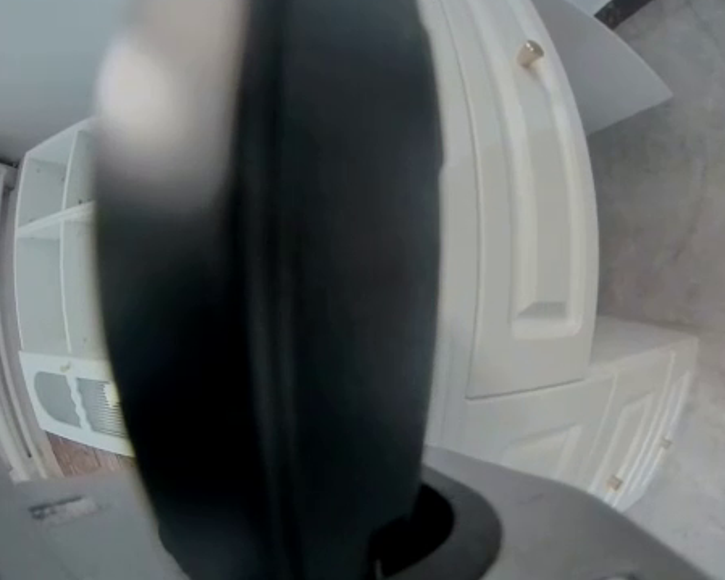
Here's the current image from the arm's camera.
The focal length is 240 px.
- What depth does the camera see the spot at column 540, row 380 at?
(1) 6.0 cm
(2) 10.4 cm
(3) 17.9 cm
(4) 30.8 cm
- 3
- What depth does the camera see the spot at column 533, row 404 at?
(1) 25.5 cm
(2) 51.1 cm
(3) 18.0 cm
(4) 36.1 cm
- 3
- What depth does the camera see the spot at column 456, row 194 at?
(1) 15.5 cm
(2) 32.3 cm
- 1
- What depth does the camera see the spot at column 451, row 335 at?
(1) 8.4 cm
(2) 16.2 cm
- 2
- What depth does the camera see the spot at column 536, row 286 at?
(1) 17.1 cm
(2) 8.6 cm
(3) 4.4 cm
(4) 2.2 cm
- 1
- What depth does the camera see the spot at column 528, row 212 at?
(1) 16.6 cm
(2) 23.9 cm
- 1
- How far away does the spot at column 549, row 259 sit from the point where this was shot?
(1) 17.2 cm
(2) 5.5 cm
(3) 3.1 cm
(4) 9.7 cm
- 1
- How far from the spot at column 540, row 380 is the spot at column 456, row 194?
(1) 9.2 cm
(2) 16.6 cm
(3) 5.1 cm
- 2
